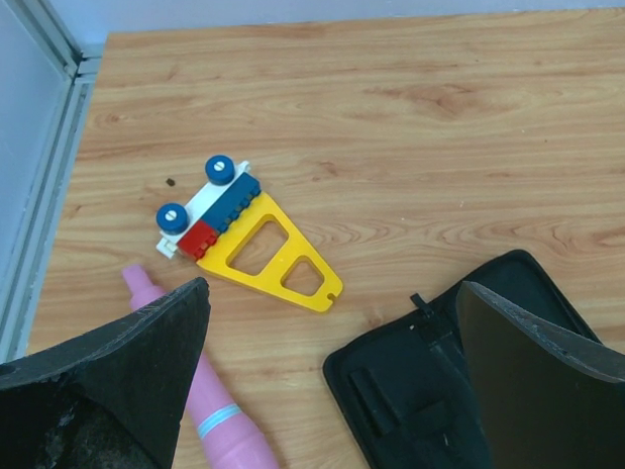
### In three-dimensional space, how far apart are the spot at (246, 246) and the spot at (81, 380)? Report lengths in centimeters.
36.4 centimeters.

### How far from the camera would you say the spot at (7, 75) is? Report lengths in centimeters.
51.6 centimeters.

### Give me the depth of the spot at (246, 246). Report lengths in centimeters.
43.8 centimeters.

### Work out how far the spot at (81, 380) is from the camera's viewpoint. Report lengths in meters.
0.075 meters.

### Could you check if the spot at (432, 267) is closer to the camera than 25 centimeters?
No.

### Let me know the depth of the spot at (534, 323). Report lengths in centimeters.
10.2 centimeters.

